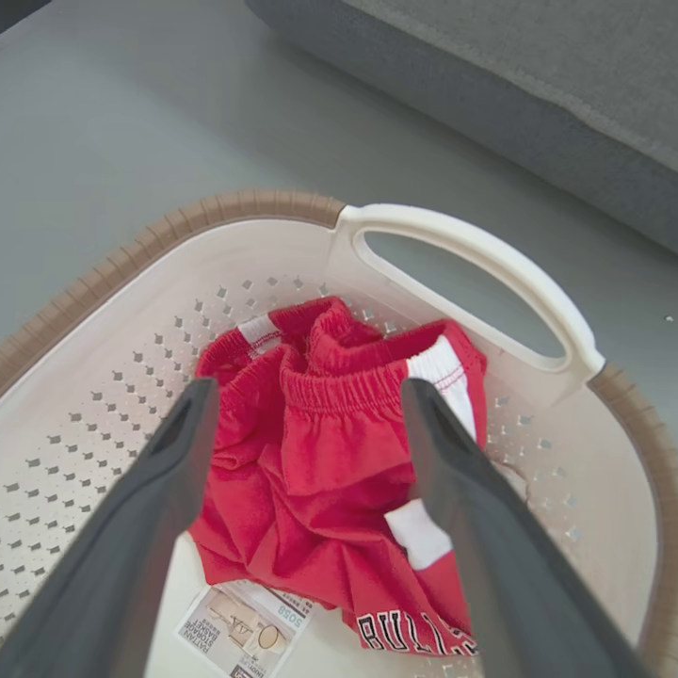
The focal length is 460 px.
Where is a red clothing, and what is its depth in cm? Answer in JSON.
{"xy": [321, 470], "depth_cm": 20.5}
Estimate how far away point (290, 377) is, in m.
0.199
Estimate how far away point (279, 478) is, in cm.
23.0
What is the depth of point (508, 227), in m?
0.391
